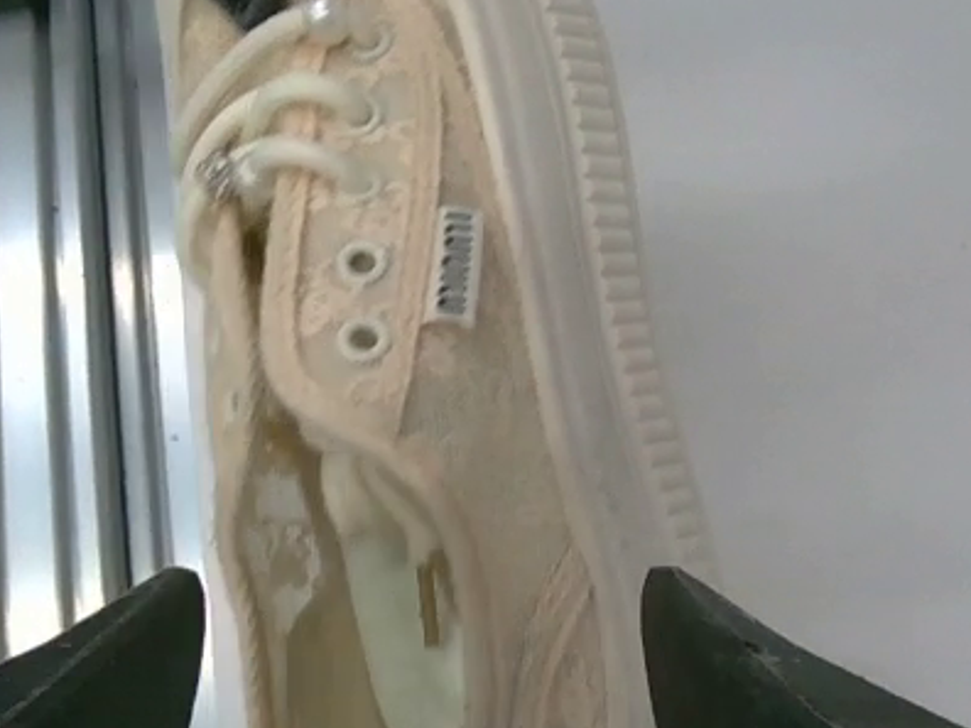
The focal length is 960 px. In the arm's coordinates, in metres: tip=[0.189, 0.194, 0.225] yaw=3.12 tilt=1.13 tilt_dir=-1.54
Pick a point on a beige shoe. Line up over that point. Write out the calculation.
Beige shoe: at (452, 471)
Spot straight below the gripper: (436, 616)
Gap right in the picture ≈ 0.005 m
Gap up in the picture ≈ 0.023 m
Picture right, in the arm's axes = (cos(yaw), sin(yaw)) = (cos(3.12), sin(3.12)) = (-1.000, 0.022)
Picture up, in the arm's axes = (-sin(yaw), cos(yaw)) = (-0.022, -1.000)
Move = gap right * picture right + gap up * picture up = 0.005 * (-1.000, 0.022) + 0.023 * (-0.022, -1.000) = (-0.006, -0.023) m
New position = tip + move = (0.189, 0.194) + (-0.006, -0.023) = (0.183, 0.171) m
Length of the move = sqrt((-0.006)^2 + (-0.023)^2) = 0.024 m
Lined up to begin with (within 0.02 m)? 0.024 >= 0.02, so no
